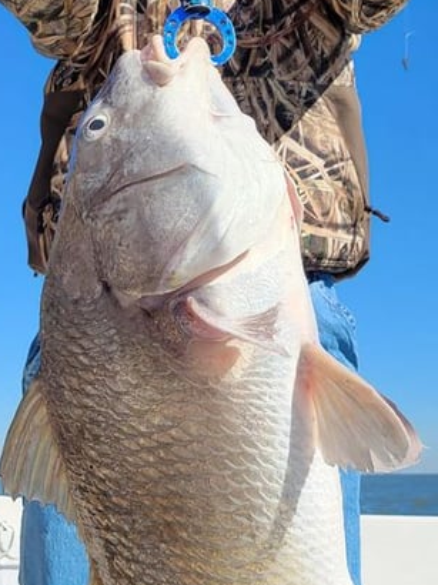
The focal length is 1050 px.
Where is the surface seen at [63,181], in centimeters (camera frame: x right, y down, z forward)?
(-35, -24, 238)

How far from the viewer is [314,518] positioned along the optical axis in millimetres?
1777

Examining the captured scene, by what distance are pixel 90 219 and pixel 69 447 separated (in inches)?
16.4

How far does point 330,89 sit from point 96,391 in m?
1.03

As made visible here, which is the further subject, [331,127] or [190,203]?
[331,127]

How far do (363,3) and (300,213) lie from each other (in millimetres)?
525

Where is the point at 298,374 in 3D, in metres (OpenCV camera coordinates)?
(0.14, 0.14, 1.81)

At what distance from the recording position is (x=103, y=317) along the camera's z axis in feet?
6.09

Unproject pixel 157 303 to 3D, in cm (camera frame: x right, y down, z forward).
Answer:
(-11, 2, 183)

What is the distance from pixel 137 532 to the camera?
1771 mm

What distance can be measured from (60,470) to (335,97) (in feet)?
3.65

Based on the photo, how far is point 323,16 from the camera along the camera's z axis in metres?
2.45

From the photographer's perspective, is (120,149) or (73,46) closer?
(120,149)

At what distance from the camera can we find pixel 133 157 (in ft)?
6.19

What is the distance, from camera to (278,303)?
6.00 ft

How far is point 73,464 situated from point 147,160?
55cm

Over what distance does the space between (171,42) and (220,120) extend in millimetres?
350

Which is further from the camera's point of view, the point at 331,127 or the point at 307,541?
the point at 331,127

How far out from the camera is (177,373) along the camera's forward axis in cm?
178

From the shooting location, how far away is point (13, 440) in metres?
1.93

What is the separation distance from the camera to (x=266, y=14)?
2.44m
